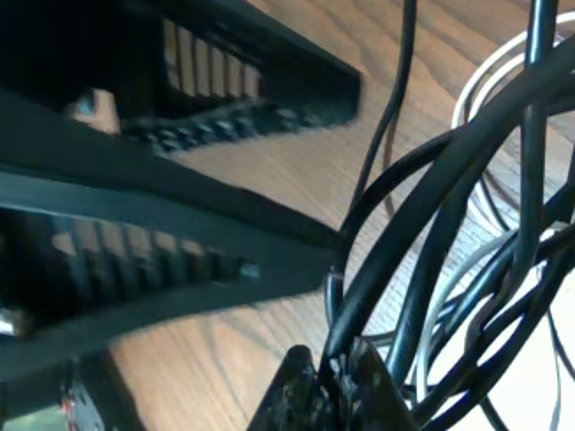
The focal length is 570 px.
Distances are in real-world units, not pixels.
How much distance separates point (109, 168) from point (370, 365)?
5.0 cm

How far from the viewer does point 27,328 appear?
0.357 feet

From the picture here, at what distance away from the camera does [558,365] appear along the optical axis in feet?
0.76

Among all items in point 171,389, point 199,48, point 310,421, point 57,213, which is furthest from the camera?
point 171,389

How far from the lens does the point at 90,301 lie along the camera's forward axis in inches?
4.24

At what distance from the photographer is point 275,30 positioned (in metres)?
0.14

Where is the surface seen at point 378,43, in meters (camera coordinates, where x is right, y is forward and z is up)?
(0.047, 0.286, 0.088)

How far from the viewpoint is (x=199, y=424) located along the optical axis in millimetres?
456

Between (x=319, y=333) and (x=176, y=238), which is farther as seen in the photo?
(x=319, y=333)

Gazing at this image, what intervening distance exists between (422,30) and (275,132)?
0.467ft

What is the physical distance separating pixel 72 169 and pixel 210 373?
371mm

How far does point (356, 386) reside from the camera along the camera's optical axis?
0.08 meters

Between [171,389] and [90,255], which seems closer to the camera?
[90,255]

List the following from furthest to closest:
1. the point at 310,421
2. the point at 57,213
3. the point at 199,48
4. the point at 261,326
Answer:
1. the point at 261,326
2. the point at 199,48
3. the point at 57,213
4. the point at 310,421

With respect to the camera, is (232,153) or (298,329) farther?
(232,153)

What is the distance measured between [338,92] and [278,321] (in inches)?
9.73

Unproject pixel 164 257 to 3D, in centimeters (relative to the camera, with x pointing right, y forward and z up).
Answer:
(-2.1, 10.0, -0.7)

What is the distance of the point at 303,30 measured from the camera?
326 millimetres

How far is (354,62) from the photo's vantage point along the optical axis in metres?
0.30

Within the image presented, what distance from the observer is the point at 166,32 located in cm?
14.6

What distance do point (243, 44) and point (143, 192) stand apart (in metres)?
0.06

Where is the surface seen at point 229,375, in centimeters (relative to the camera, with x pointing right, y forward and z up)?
(-4.1, 41.7, -11.5)

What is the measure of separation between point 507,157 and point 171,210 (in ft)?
0.61
